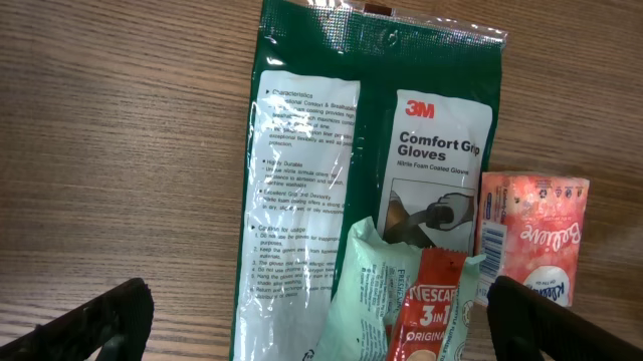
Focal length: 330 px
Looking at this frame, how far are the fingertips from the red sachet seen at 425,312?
5.9 centimeters
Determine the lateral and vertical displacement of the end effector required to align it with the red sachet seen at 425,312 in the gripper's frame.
4.3 centimeters to the right / 3.3 centimeters down
